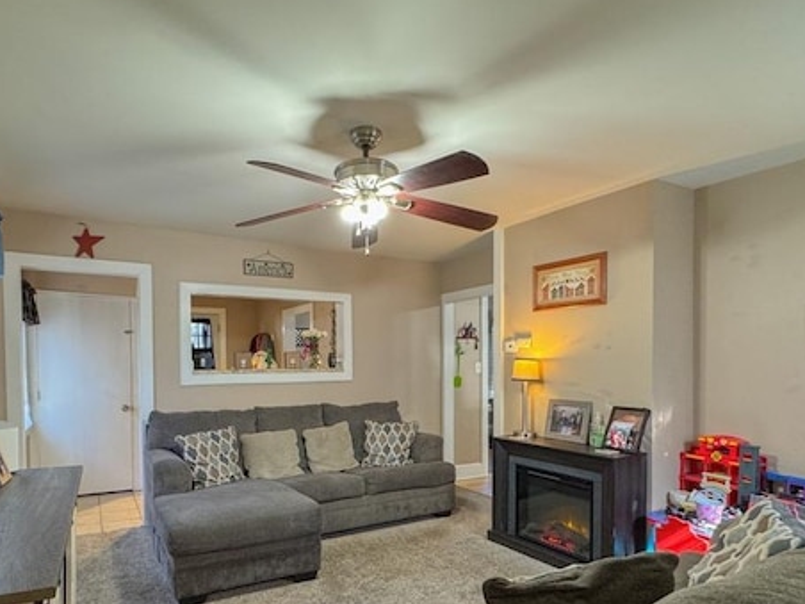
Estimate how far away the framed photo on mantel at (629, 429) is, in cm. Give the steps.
Opposite edges: (632, 407), (622, 452)
True size: about 29.6 cm
Size in pixels = sqrt((632 - 622)^2 + (452 - 407)^2) = 46 px
Focal length: about 520 px
Distance = focal length * true size / size in pixels = 520 * 29.6 / 46 = 334.6 cm
